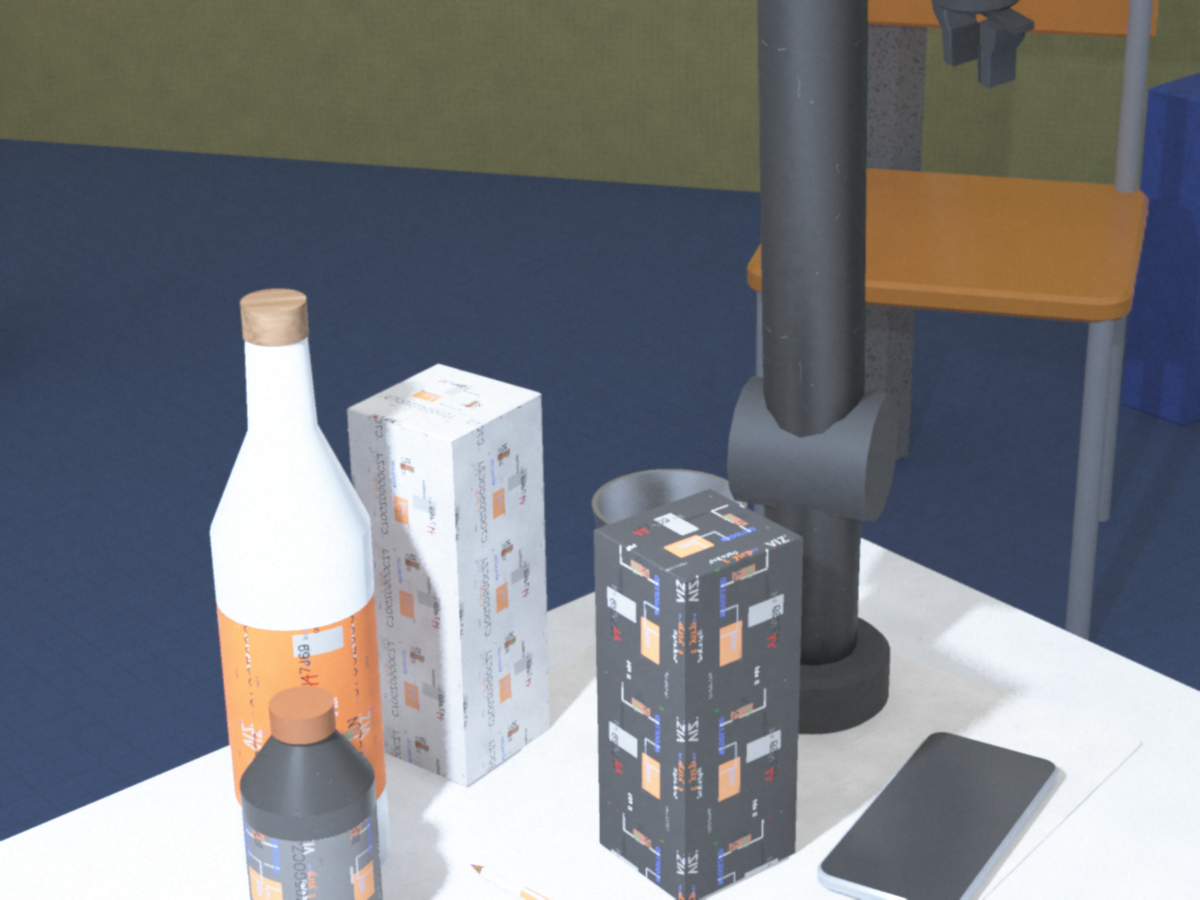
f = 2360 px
Guess how far the phone located at x=939, y=822 is from the lens.
A: 1.20m
B: 0.74m
Answer:
A
Depth reading at the bottle located at x=310, y=807?
A: 2.34m
B: 1.07m
Answer:
B
Seen from the camera, which is farther off, point x=935, y=460 or point x=254, y=722?
A: point x=935, y=460
B: point x=254, y=722
Answer:
A
For the box located at x=456, y=567 and point x=1138, y=637, which is farther from the camera?
A: the box located at x=456, y=567
B: point x=1138, y=637
Answer:
B
How far from the camera would you say point x=392, y=734 is?
A: 0.70m
B: 1.28m
Answer:
B
